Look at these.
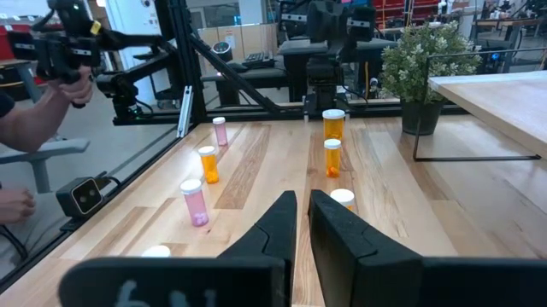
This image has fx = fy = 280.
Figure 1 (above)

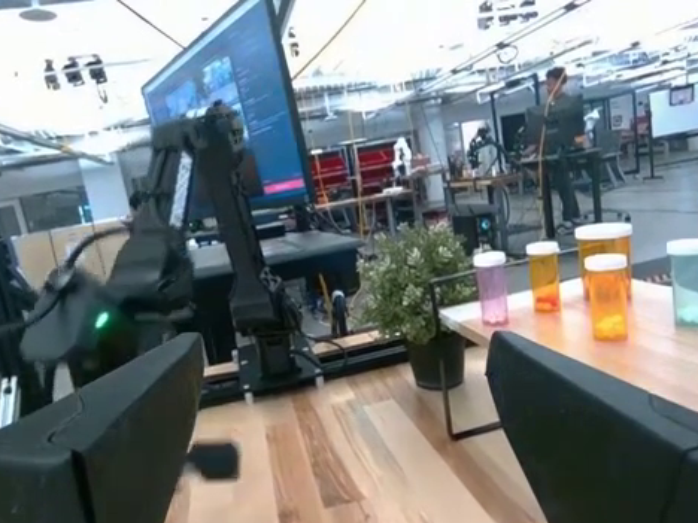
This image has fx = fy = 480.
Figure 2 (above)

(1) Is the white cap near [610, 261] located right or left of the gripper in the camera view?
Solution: right
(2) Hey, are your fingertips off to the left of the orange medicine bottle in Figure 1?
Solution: No.
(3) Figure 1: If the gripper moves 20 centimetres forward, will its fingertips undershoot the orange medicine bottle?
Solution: Yes.
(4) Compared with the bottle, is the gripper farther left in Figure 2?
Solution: Yes.
